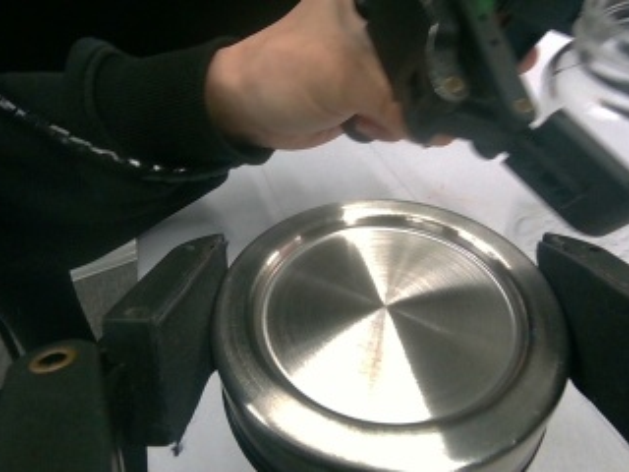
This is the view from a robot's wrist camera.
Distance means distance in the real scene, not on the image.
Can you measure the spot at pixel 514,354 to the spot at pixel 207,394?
Around 19.1 cm.
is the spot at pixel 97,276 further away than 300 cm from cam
Nope.
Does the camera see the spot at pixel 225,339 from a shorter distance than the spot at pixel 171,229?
Yep.
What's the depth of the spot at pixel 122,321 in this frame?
Around 6.5 cm.
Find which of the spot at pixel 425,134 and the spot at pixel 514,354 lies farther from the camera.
The spot at pixel 425,134.
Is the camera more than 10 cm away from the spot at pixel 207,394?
Yep.
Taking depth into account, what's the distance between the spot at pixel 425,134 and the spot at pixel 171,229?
Around 25.0 cm.
